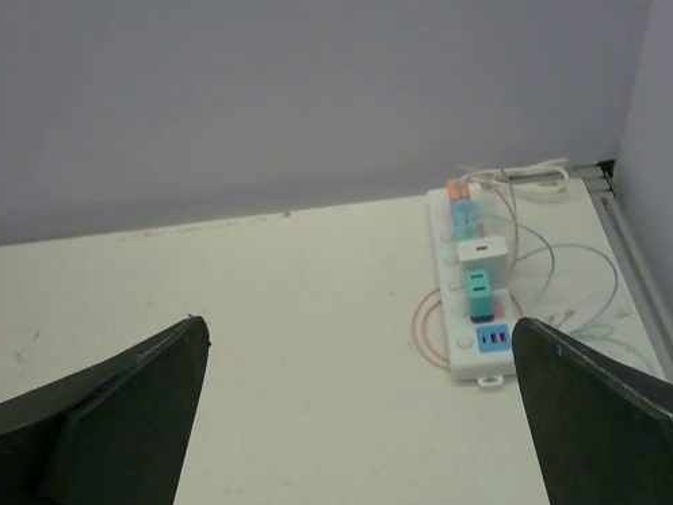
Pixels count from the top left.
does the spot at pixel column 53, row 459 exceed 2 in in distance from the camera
Yes.
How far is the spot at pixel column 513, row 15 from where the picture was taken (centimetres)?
64.6
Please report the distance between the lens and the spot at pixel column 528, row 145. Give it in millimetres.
779
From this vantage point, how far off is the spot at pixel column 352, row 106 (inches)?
29.4
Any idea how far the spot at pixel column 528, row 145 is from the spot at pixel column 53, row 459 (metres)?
0.796
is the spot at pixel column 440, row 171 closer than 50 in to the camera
Yes.
